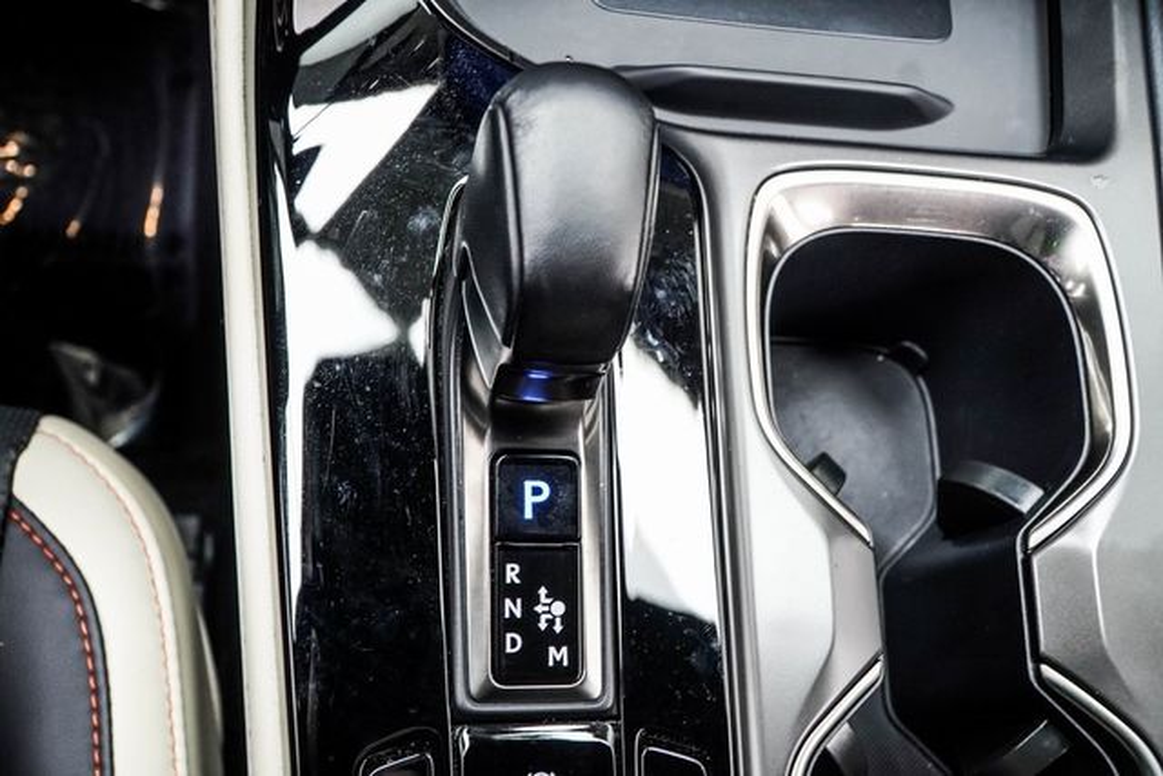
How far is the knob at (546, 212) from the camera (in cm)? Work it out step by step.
Edges: (578, 64), (530, 402)
Physical size ≈ 9.1 cm
Size in the image = √((578 − 530)² + (402 − 64)²) = 341 px
Focal length ≈ 1260 px
Depth = focal length × physical size / size in the image = 1260 × 9.1 / 341 = 33.6 cm
